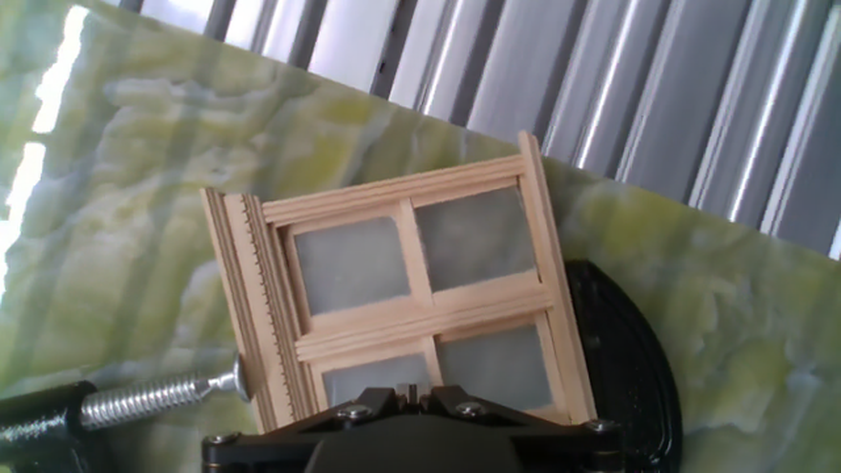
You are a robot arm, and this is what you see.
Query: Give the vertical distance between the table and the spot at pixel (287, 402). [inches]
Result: 0.8
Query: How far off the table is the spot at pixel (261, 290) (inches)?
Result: 0.9
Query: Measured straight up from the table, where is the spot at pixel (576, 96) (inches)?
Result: 0.0
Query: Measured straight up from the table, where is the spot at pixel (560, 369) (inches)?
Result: 0.7
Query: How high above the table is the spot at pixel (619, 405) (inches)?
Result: 0.7
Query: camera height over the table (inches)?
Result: 11.1
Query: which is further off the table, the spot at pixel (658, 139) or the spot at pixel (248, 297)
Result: spot at pixel (248, 297)
